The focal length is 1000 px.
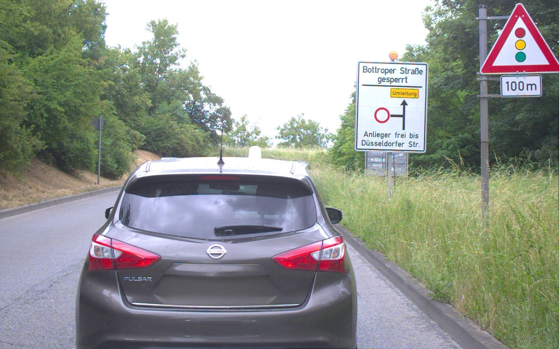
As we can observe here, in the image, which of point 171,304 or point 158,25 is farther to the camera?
point 158,25

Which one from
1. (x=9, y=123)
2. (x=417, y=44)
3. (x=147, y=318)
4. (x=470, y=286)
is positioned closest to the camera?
(x=147, y=318)

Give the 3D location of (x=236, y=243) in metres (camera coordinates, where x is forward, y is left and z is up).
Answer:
(5.80, 0.24, -0.42)

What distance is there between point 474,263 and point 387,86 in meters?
13.8

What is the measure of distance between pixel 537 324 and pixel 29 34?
1220 inches

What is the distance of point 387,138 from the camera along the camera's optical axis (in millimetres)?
22175

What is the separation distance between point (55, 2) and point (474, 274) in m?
30.1

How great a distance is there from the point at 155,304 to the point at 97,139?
37.6 metres

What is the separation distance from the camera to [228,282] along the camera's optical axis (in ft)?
18.9

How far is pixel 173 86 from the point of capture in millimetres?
75209

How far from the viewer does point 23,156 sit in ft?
100

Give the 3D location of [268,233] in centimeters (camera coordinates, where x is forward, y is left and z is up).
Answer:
(596, 5, -37)

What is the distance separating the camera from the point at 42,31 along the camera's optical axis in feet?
116

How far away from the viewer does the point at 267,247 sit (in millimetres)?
5873

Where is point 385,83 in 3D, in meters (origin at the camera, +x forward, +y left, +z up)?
(22.19, -2.40, 1.94)

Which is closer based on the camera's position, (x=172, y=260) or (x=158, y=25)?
(x=172, y=260)

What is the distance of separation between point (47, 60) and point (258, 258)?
1130 inches

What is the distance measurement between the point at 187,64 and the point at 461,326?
7189 cm

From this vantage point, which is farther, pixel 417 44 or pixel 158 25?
pixel 158 25

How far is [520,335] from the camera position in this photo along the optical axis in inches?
284

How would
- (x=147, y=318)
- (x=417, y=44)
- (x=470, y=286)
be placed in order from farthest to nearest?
(x=417, y=44) → (x=470, y=286) → (x=147, y=318)

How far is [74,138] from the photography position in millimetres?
35540

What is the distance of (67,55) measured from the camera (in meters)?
35.9
